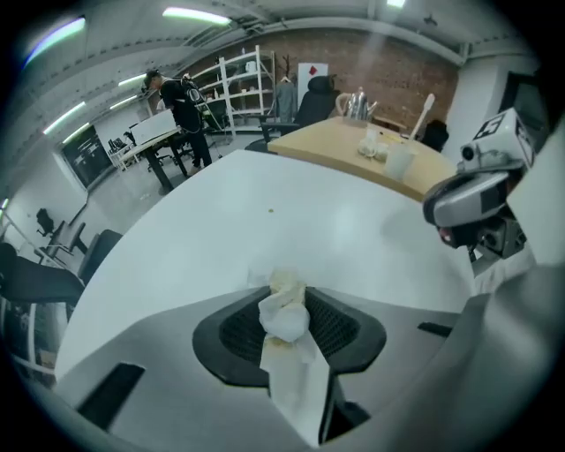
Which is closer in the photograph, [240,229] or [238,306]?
[238,306]

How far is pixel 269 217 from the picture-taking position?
0.596 feet

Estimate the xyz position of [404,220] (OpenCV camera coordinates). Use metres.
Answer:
(0.197, -0.006, 0.178)

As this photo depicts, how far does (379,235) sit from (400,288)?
0.074m

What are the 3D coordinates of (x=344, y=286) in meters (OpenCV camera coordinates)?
(0.060, 0.064, 0.123)

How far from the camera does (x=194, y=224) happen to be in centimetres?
17.4

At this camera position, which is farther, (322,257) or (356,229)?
(356,229)

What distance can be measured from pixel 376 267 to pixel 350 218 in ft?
0.248

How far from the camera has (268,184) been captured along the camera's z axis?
0.230 m

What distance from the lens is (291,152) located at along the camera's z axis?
368 mm

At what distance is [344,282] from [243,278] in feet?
0.344

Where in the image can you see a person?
[180, 97]

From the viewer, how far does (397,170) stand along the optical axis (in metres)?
0.257

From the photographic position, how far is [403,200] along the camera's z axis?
0.208m

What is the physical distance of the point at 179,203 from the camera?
205 mm

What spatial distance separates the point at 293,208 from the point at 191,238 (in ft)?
0.490

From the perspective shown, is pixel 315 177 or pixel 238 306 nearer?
pixel 238 306

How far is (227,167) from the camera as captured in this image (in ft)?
0.915

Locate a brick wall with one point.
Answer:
(387, 71)
